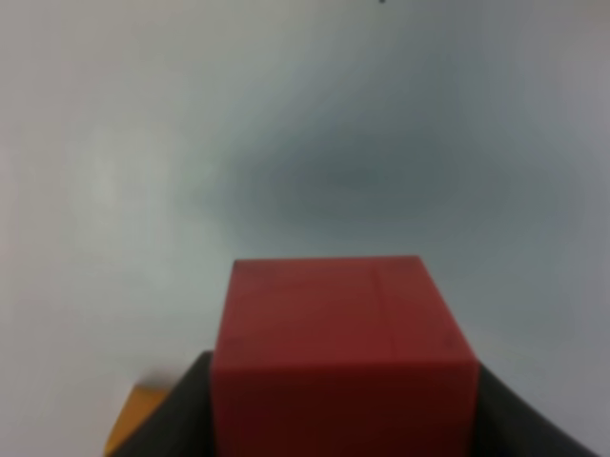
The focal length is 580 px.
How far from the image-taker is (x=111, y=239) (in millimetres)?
225

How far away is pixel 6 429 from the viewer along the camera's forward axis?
242mm

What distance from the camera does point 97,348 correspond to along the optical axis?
235mm

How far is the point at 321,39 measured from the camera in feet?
0.70

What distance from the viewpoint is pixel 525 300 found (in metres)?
0.24

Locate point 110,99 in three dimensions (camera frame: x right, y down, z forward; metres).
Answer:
(-0.072, -0.048, 0.214)

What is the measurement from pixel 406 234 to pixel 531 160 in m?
0.06

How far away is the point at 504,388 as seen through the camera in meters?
0.12

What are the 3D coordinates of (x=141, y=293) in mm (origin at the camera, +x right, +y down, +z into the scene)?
(-66, 26, 231)

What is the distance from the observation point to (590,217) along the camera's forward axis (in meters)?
0.23

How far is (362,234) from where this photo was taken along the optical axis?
231 mm

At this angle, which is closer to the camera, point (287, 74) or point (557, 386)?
point (557, 386)

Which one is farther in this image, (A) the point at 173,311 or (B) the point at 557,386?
(A) the point at 173,311

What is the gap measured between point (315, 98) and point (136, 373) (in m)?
0.14

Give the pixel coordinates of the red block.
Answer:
(343, 351)

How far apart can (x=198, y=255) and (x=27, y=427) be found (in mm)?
102

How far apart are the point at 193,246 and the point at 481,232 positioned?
0.376 ft
